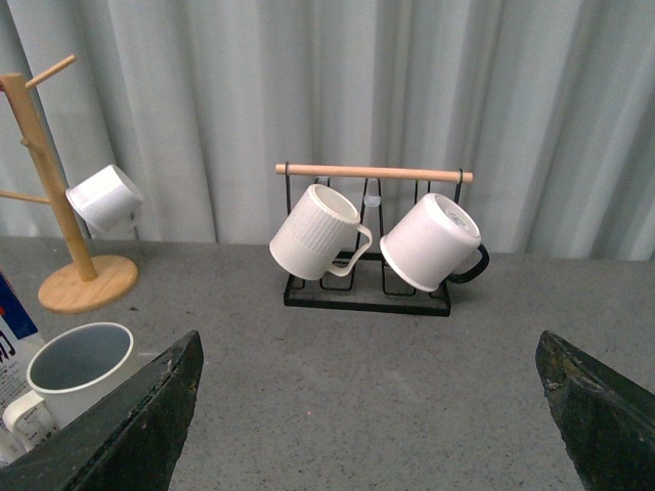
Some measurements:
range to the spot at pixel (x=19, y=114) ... 18 inches
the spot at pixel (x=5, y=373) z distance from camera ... 13 inches
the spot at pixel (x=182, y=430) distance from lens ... 3 inches
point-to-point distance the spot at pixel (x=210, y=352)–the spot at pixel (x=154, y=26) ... 16 inches
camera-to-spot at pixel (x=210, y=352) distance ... 19 inches
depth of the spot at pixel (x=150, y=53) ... 21 inches
